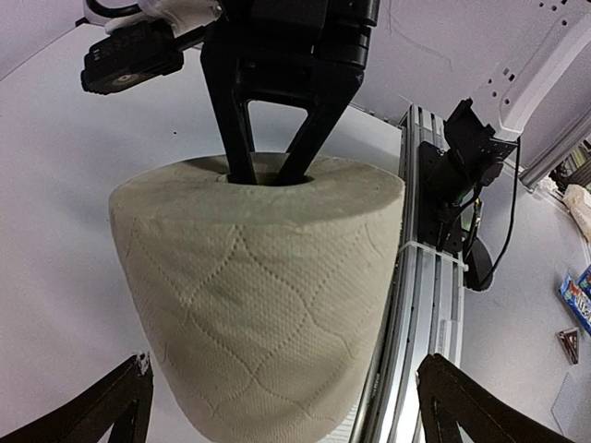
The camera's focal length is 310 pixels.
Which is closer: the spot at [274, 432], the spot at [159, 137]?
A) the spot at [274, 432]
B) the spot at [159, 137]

A

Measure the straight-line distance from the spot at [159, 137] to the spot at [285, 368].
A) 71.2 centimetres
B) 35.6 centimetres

B

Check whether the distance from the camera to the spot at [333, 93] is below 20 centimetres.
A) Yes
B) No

A

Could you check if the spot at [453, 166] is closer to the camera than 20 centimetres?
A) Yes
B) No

B

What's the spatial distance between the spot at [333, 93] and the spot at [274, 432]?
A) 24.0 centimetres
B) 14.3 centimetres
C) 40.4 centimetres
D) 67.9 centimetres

B

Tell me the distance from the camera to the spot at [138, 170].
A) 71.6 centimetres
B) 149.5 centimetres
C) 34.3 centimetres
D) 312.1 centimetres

C

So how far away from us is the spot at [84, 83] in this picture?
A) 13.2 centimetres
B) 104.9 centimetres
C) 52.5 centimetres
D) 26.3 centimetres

A

